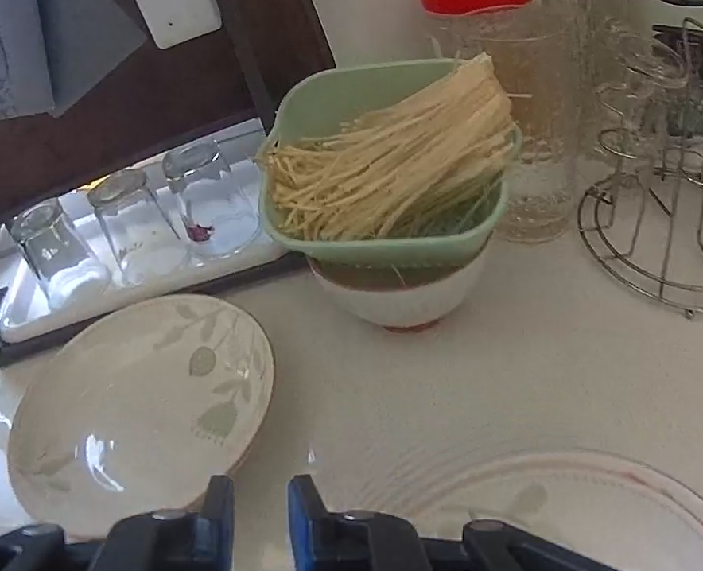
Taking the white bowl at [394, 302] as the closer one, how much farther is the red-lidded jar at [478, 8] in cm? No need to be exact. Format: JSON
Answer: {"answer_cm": 8}
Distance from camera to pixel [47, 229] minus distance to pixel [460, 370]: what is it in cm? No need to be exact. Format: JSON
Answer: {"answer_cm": 9}
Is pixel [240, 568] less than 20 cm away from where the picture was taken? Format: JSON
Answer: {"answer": false}
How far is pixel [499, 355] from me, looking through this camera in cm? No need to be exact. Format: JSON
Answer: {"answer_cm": 35}
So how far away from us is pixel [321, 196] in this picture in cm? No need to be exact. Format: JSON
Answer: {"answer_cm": 33}
